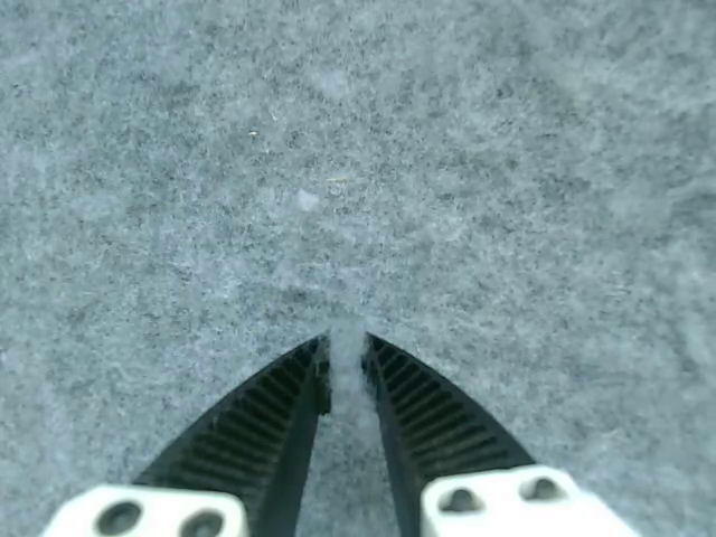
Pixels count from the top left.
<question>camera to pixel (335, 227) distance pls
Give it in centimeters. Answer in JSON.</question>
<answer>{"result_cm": 13.7}</answer>
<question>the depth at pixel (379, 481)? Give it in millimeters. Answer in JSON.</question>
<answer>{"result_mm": 133}</answer>
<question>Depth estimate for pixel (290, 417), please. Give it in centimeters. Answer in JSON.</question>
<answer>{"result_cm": 9.9}</answer>
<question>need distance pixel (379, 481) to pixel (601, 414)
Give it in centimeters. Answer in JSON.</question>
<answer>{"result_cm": 5.8}</answer>
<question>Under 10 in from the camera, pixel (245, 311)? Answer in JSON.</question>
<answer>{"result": true}</answer>
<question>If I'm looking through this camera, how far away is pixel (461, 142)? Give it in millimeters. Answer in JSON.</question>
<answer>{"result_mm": 130}</answer>
